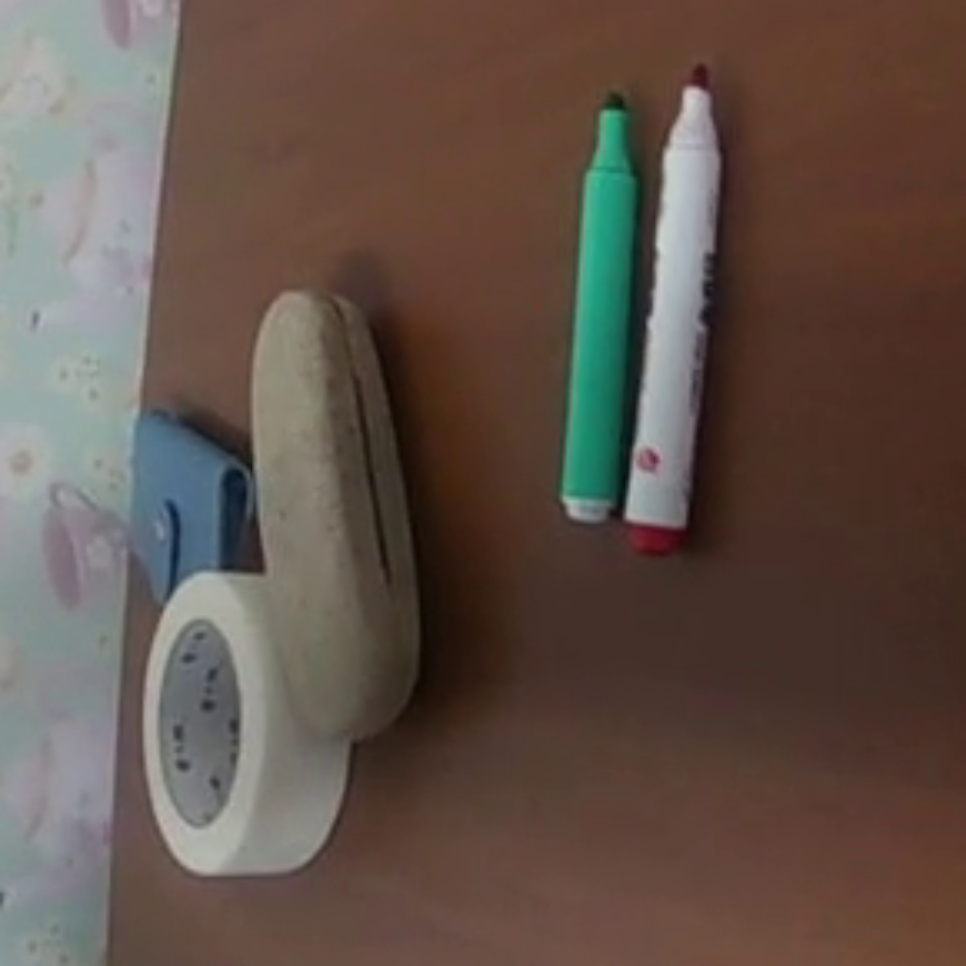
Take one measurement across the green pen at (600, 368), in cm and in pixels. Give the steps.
Physical span ≈ 12.2 cm
Edge pixels: (589, 522), (622, 97)
Span in the image = sqrt((622 - 589)^2 + (522 - 97)^2) = 426 px
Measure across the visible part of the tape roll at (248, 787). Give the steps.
Physical span ≈ 11.2 cm
Edge pixels: (246, 574), (246, 874)
Span in the image = 874 - 574 = 300 px
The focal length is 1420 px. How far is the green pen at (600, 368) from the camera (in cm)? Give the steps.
Distance = focal length * physical span / span in the image = 1420 * 12.2 / 426 = 40.7 cm
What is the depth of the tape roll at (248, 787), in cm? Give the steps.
Distance = focal length * physical span / span in the image = 1420 * 11.2 / 300 = 53.0 cm
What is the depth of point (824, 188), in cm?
33.1
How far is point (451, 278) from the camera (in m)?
0.473
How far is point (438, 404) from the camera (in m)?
0.478
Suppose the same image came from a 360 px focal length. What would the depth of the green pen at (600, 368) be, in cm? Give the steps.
Distance = focal length * physical span / span in the image = 360 * 12.2 / 426 = 10.3 cm
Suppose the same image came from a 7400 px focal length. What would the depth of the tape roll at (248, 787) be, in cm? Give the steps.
Distance = focal length * physical span / span in the image = 7400 * 11.2 / 300 = 276.3 cm
